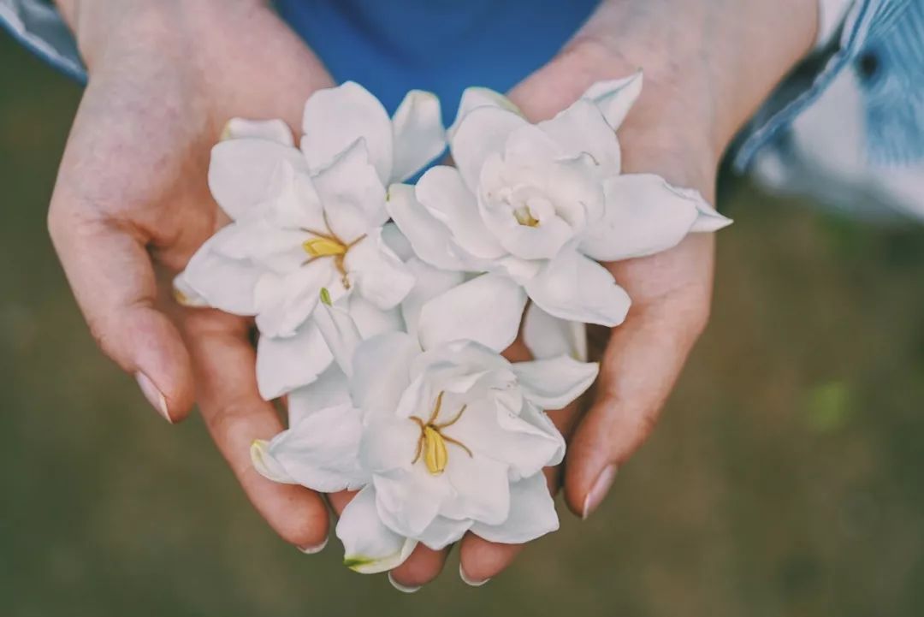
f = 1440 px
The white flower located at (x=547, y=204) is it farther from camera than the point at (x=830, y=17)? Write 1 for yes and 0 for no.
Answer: 0
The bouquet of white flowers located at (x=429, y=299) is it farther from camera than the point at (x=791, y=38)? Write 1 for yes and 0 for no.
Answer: 0
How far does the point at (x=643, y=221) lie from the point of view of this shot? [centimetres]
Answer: 38 centimetres.
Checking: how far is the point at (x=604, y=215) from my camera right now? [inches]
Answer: 15 inches.
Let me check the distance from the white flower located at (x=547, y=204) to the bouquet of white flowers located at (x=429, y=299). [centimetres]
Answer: 4 centimetres.
